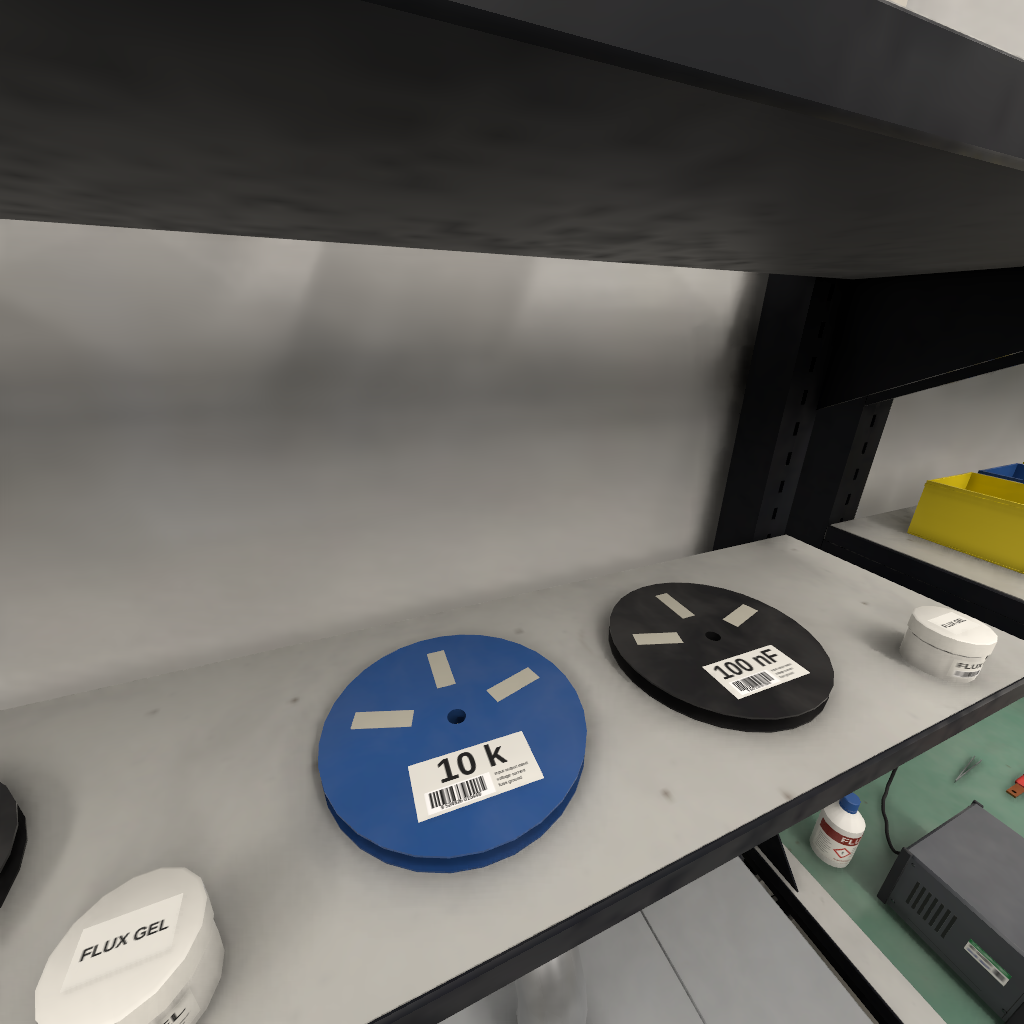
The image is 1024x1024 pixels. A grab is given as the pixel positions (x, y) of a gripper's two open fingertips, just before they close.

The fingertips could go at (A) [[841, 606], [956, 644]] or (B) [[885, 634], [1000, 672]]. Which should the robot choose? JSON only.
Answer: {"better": "B", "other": "finger_hits_object"}

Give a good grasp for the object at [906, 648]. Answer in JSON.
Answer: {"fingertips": [[886, 632], [1001, 677]]}

